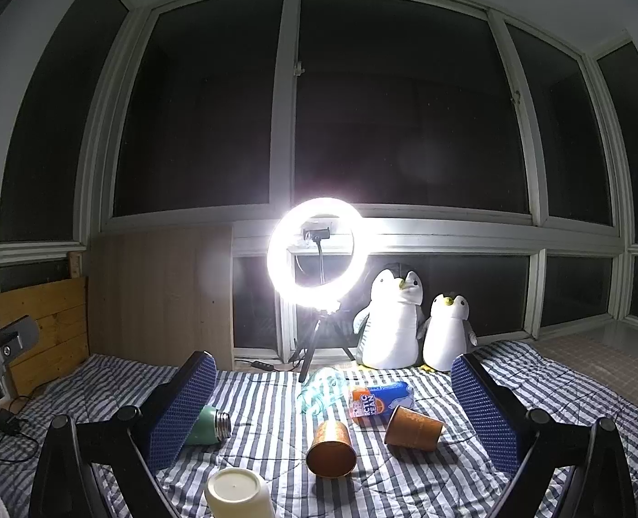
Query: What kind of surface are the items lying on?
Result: A checked or striped cloth
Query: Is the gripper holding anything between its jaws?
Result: No, the open jaws aren't holding anything.
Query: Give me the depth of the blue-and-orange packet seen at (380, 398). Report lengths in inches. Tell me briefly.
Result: 18.7 inches from the camera.
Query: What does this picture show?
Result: Two black gripper arms with blue pads reach over a bed-like surface with cups, a bottle, a packet, two plush penguins and a lit ring light in front of dark windows.
